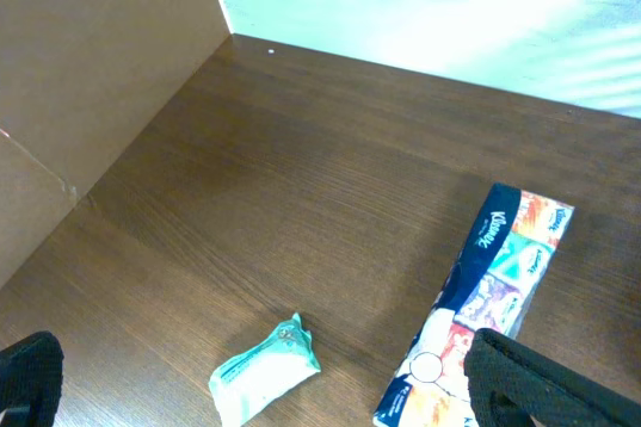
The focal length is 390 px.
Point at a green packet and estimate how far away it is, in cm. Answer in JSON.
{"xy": [263, 371], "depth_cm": 37.2}
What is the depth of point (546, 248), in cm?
35.1
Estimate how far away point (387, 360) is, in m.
0.389
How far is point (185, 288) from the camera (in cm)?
48.6
